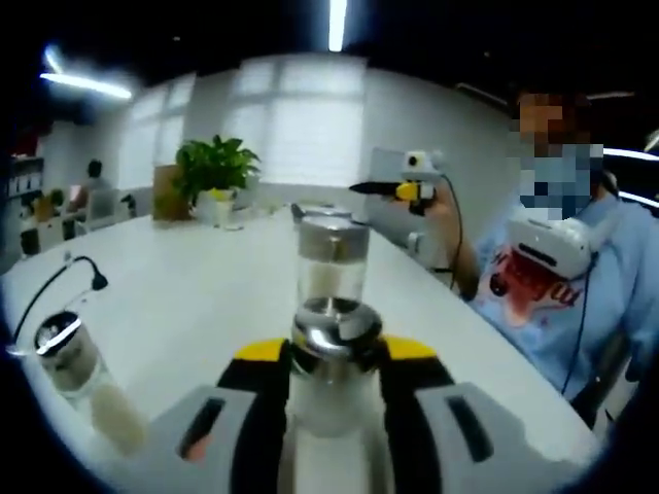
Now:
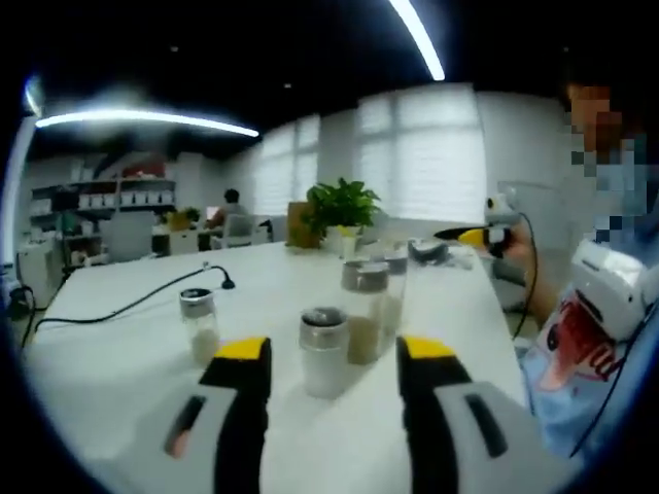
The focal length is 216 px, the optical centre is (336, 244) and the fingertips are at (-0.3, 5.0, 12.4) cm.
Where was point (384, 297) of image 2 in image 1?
[365, 265]
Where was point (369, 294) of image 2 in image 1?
[348, 263]
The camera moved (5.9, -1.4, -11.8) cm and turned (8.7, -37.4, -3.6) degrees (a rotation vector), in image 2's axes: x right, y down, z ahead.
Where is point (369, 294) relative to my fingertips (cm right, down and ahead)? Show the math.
Same point in image 1: (348, 263)
Lens distortion: small
With the camera's turn undone = (348, 263) rotated by (-8.7, 37.4, 3.6) degrees = (521, 316)
Shift in x = 521 − 369 = 152 px
Pixels from centre = 521 − 336 = 185 px
Depth = (focal length × move right − pixels from centre × move ahead) / shift = (216 × 5.9 − 185 × (-11.8)) / 152 = (1274.4 − (-2183)) / 152 = 3457.4 / 152 = 22.7 cm
Right of the camera ≈ 3.6 cm
Down from the camera ≈ 5.4 cm
Offset = (right, down, depth) − fingertips = (3.6, 5.4, 22.7) − (-0.3, 5.0, 12.4) = (3.9, 0.4, 10.3) cm
Between the fingers? no
